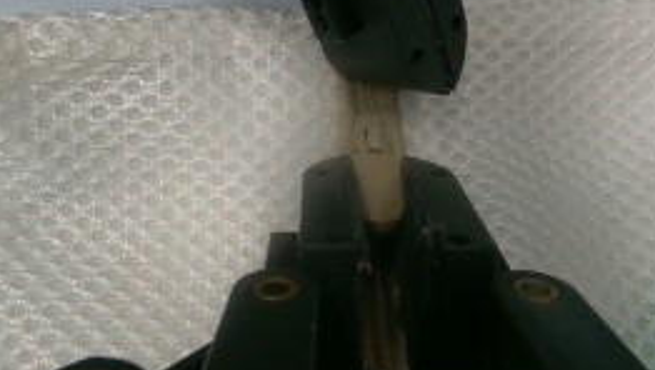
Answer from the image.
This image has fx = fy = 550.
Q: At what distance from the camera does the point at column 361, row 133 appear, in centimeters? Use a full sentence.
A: Along the camera's viewing axis, the point at column 361, row 133 is 10.5 centimeters out.
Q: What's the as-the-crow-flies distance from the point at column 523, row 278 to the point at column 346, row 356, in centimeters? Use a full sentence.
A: Going straight from the point at column 523, row 278 to the point at column 346, row 356 covers 2.5 centimeters.
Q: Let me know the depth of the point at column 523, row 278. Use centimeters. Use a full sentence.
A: In this image, the depth of the point at column 523, row 278 is roughly 7.0 centimeters.
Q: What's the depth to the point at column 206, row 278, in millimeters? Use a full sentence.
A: The point at column 206, row 278 appears at a camera distance of 109 millimeters.
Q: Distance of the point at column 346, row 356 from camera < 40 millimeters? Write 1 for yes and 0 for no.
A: 0
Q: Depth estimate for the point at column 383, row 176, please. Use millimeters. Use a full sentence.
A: The point at column 383, row 176 sits 93 millimeters from the camera.
